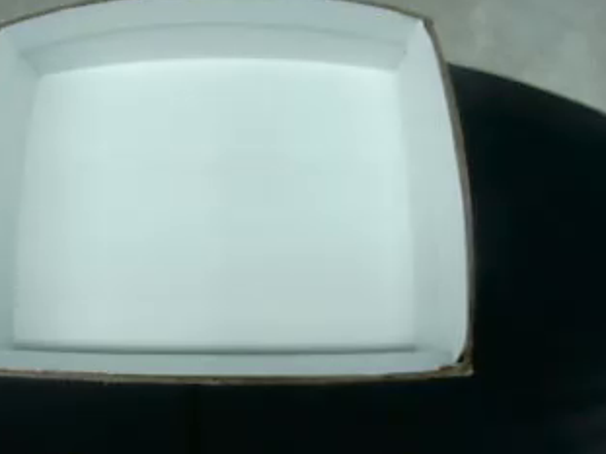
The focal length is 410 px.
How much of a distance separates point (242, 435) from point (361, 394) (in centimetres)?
11.2

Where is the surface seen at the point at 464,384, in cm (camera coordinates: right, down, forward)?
(16.4, 14.4, 36.1)

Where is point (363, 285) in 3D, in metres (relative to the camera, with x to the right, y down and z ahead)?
(0.054, 0.050, 0.359)

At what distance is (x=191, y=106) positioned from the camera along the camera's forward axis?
1.205ft

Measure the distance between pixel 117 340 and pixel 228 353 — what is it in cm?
9.7

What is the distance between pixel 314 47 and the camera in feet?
1.236

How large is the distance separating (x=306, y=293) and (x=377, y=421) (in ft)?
0.442

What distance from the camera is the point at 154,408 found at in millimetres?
309

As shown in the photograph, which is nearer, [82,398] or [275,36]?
[82,398]

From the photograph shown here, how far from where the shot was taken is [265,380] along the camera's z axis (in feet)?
0.764

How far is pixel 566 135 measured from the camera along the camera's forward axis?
449 millimetres

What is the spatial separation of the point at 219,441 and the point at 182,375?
12.6 centimetres

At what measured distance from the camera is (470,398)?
35.9 centimetres

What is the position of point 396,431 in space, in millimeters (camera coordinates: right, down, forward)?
(93, 183, 341)

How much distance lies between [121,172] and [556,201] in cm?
46.7

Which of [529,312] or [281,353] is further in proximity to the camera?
[529,312]

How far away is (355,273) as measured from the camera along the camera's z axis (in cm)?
36.0

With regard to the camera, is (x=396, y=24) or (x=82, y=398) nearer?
(x=82, y=398)

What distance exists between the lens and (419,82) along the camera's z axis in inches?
13.64

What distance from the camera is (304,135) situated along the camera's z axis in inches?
14.92

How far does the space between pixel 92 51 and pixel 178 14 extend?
0.323 feet
